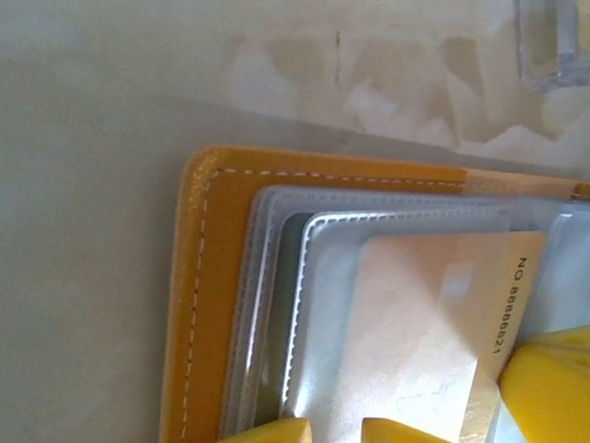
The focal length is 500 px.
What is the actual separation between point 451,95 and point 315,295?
49mm

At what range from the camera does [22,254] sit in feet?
0.23

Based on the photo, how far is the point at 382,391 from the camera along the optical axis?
0.10 meters

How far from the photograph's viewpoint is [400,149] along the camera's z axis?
9.7cm

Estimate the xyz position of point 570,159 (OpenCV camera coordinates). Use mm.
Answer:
(71, -16, 125)

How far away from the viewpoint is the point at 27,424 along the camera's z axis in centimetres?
7.5

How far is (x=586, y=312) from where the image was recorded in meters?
0.13

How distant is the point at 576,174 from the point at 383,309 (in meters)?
0.07

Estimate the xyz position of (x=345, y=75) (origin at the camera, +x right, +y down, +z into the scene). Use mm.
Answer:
(9, -25, 87)

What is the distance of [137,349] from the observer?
0.08 meters

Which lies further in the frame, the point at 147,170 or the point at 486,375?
the point at 486,375

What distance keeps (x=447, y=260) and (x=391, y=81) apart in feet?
0.12

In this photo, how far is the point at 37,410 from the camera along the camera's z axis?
0.07 m

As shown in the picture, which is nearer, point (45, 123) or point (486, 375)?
point (45, 123)

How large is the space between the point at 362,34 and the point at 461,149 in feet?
0.11

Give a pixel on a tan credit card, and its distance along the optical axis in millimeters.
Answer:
(429, 317), 99 millimeters

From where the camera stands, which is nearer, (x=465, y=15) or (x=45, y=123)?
(x=45, y=123)

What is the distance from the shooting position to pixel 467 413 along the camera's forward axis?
0.12 metres
